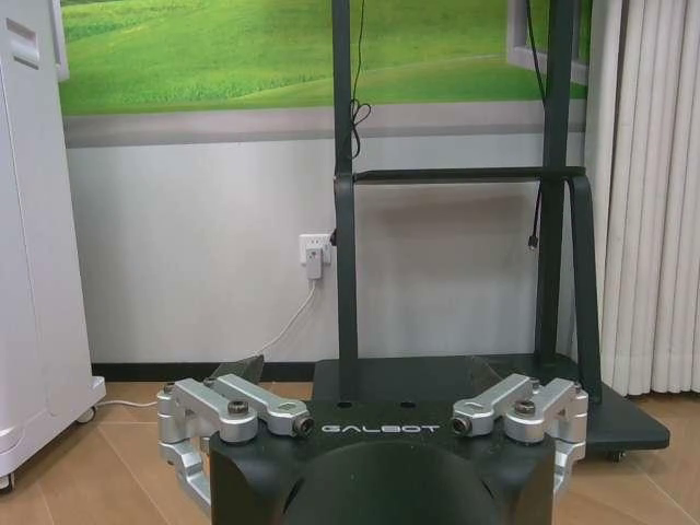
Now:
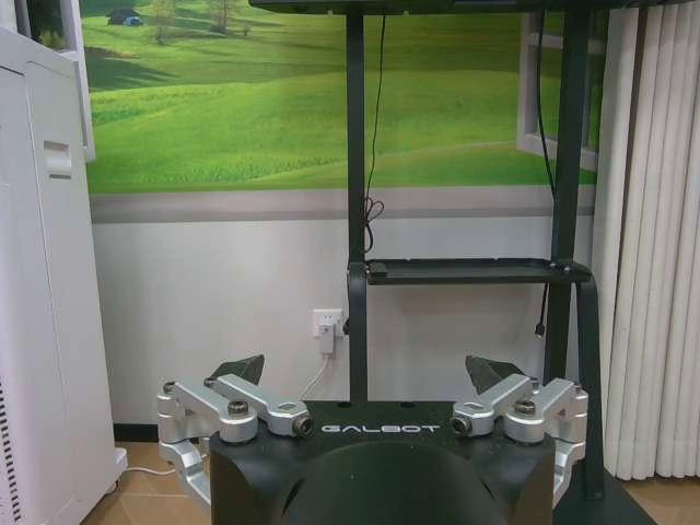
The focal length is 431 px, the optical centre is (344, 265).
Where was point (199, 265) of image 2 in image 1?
[180, 190]
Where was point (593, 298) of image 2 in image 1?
[587, 198]
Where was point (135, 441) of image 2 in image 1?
[115, 381]
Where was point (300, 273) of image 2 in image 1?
[285, 197]
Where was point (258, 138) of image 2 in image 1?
[240, 54]
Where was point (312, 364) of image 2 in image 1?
[299, 294]
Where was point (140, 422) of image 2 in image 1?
[121, 361]
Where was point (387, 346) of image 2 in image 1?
[377, 272]
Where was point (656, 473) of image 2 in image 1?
[652, 389]
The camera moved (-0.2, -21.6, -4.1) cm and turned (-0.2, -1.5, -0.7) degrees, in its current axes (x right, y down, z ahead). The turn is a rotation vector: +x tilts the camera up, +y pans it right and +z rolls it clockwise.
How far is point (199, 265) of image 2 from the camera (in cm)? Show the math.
In image 1: (180, 190)
Lens distortion: small
Corrected for the turn = (180, 190) rotated by (0.2, 1.5, 0.7) degrees = (194, 187)
Disparity in y = 187 - 265 = -78 px
Pixels from centre = 187 - 265 = -78 px
Depth = (focal length * move down - pixels from centre * move ahead) / disparity = (431 * (-21.6) - (-78) * (-4.1)) / (-78) = (-9309.6 - 319.8) / (-78) = -9629.4 / (-78) = 123.5 cm
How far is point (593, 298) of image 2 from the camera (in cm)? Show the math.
In image 1: (587, 198)
Lens distortion: small
Corrected for the turn = (587, 198) rotated by (0.2, 1.5, 0.7) degrees = (603, 199)
Disparity in y = 199 - 298 = -99 px
Pixels from centre = 199 - 265 = -66 px
Depth = (focal length * move down - pixels from centre * move ahead) / disparity = (431 * (-21.6) - (-66) * (-4.1)) / (-99) = (-9309.6 - 270.6) / (-99) = -9580.2 / (-99) = 96.8 cm
